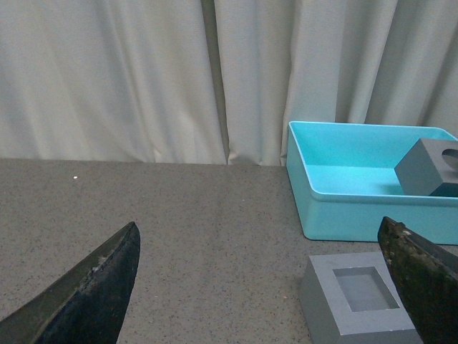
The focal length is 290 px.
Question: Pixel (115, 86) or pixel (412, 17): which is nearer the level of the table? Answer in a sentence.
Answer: Pixel (115, 86) is lower.

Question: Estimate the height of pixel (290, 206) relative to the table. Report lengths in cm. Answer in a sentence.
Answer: It's 0.0 centimetres up.

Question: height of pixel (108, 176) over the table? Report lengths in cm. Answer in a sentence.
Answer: Its height is 0.0 centimetres.

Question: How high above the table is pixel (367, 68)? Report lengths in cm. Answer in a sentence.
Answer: Its height is 21.4 centimetres.

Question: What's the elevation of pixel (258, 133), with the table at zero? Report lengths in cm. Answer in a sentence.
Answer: It's 7.8 centimetres up.

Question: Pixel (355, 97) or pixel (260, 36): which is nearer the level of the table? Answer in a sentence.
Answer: It's pixel (355, 97).

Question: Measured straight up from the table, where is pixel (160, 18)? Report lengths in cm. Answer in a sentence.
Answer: Its height is 28.6 centimetres.

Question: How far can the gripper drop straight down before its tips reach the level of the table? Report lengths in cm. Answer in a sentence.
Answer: The drop is 26.3 centimetres.

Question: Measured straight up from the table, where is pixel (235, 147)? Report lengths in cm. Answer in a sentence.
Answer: It's 5.0 centimetres up.

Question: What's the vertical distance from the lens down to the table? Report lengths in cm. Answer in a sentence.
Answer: It's 33.5 centimetres up.

